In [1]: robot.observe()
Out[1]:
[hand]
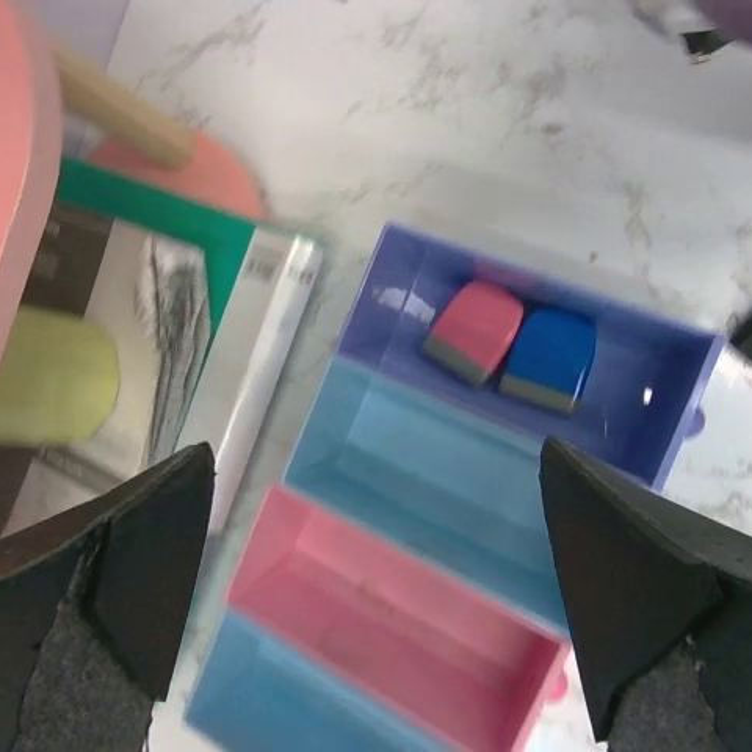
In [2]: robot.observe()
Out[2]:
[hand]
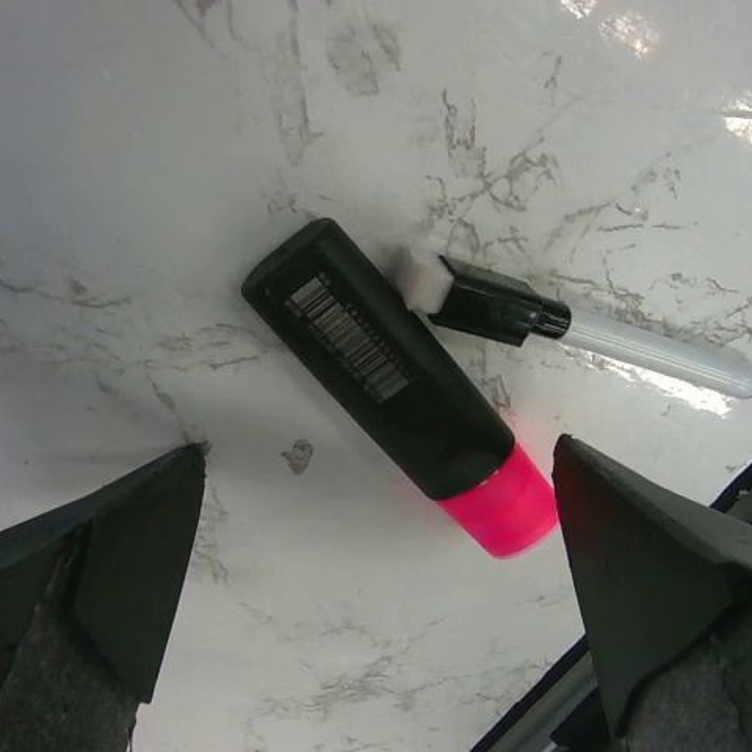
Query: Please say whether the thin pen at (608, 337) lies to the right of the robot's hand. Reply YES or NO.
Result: YES
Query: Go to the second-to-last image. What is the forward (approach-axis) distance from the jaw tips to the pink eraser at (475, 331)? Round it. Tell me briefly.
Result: Close to 0.16 m.
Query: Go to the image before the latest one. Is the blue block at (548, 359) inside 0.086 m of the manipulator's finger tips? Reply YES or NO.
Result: NO
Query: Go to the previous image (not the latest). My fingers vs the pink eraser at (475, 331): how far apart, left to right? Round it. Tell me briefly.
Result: 0.05 m right, more or less.
